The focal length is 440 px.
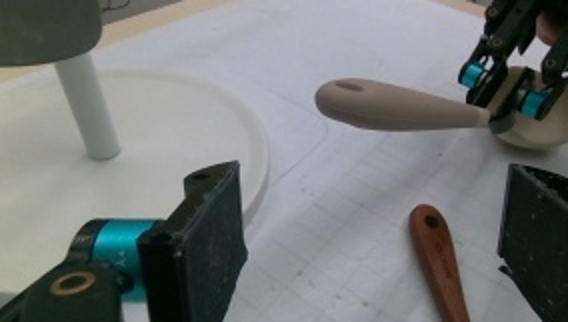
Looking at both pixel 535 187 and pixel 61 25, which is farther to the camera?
pixel 61 25

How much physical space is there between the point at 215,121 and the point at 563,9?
24.6 centimetres

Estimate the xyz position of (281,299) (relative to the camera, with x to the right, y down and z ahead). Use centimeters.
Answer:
(-0.1, 7.2, 22.7)

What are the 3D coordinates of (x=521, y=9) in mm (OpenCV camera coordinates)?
(147, -95, 256)

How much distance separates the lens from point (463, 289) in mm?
234

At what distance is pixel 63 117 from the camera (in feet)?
1.03

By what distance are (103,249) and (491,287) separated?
0.22 meters

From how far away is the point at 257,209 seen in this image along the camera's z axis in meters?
0.27

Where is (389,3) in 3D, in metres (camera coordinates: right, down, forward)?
(0.137, -0.206, 0.558)

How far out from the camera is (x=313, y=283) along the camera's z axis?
0.772ft

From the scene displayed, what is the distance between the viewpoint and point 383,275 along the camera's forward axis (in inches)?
9.46

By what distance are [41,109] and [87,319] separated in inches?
11.80

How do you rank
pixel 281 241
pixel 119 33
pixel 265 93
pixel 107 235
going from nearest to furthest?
pixel 107 235, pixel 281 241, pixel 265 93, pixel 119 33

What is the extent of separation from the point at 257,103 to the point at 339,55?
0.398ft

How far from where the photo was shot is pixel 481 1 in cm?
245.2

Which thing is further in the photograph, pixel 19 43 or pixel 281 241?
pixel 281 241

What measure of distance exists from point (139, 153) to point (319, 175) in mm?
118

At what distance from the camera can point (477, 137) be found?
0.34m

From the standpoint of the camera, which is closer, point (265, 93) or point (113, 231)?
point (113, 231)

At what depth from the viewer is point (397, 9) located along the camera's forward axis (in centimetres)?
54.4

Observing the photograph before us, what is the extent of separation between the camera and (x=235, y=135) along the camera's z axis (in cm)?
31.3

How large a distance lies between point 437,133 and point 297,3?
0.27m

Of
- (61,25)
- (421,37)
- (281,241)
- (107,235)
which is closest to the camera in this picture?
(107,235)
